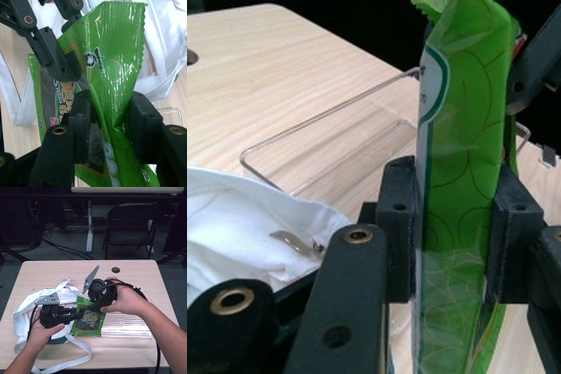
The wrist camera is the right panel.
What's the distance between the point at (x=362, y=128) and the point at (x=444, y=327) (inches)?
Roughly 13.7 inches.
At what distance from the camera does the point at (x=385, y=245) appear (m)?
Roughly 0.074 metres.
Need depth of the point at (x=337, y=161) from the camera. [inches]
Roughly 14.7 inches.
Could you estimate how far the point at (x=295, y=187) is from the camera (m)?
Roughly 0.336 metres.
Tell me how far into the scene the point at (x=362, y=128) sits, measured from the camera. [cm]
Roughly 42.5 centimetres.
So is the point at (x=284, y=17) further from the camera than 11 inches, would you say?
Yes.
